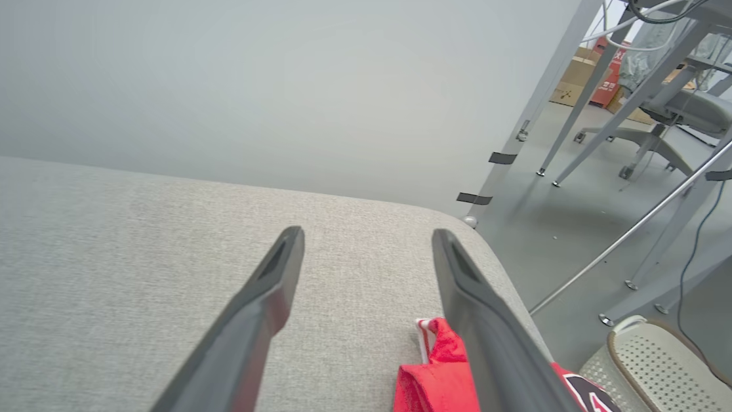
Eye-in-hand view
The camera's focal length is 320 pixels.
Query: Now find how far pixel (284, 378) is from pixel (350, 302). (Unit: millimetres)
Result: Approximately 84mm.
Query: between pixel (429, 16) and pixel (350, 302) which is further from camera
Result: Pixel (429, 16) is more distant.
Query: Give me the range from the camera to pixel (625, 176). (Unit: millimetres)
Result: Estimated at 1842mm.
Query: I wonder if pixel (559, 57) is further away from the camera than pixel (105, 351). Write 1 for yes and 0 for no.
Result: 1
